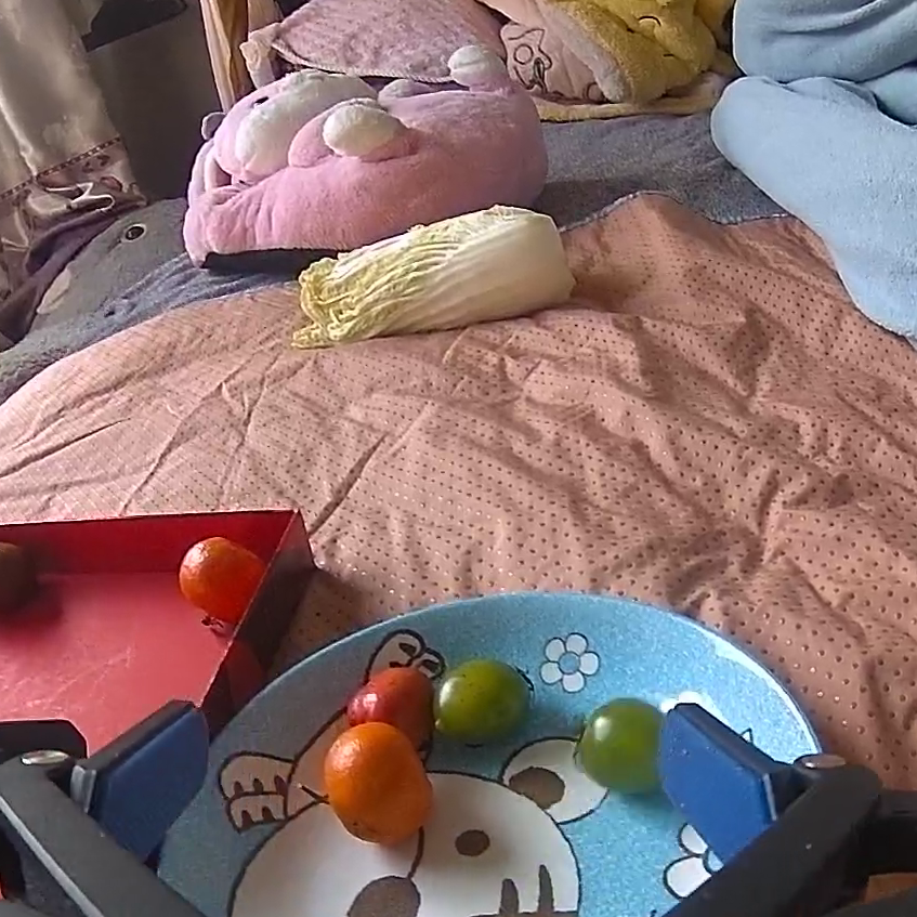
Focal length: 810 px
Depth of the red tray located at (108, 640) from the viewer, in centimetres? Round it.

36 centimetres

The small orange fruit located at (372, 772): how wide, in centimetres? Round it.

3 centimetres

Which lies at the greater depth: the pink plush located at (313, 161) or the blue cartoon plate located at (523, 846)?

the pink plush

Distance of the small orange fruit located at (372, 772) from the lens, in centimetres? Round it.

24 centimetres

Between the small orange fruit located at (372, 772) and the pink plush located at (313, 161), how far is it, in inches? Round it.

24 inches

